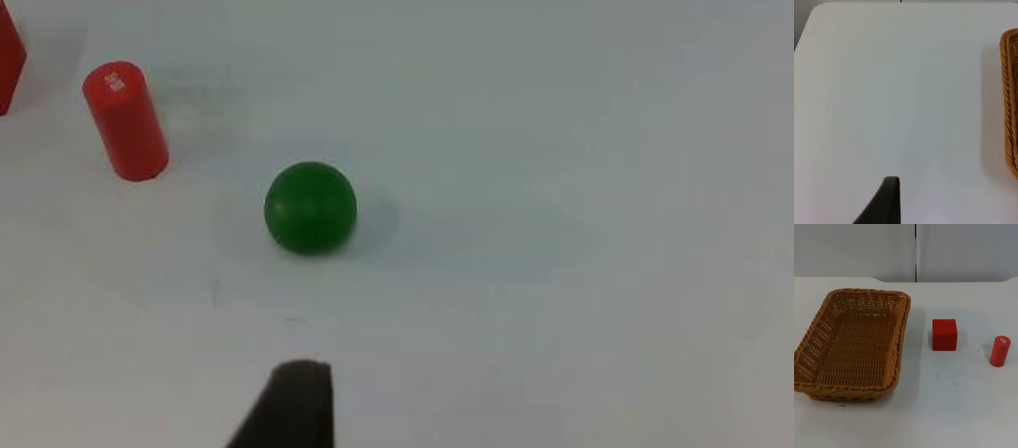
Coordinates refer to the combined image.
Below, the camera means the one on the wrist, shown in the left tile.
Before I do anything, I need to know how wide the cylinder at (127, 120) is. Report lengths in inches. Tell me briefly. I'd estimate 1.1 inches.
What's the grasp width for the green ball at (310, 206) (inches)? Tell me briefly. roughly 1.7 inches
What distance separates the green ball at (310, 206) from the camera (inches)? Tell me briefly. The green ball at (310, 206) sits about 17.9 inches away.
